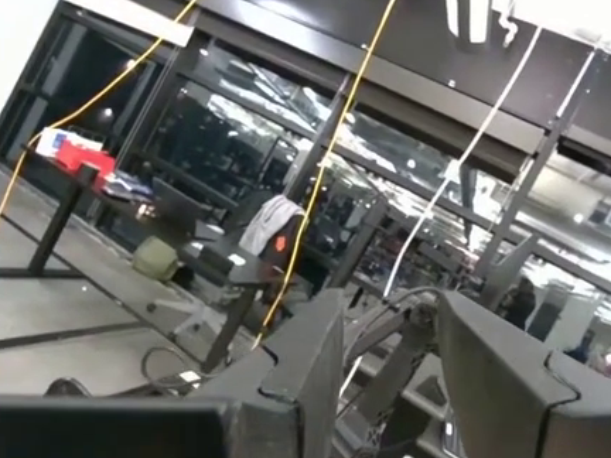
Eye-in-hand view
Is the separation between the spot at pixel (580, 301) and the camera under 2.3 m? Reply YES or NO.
NO

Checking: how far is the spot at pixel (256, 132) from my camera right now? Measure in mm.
3944

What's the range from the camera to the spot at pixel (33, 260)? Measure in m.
3.026

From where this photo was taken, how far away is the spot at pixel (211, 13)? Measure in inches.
157.5

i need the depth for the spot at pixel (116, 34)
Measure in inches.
174.7

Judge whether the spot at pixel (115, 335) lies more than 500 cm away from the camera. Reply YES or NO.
NO

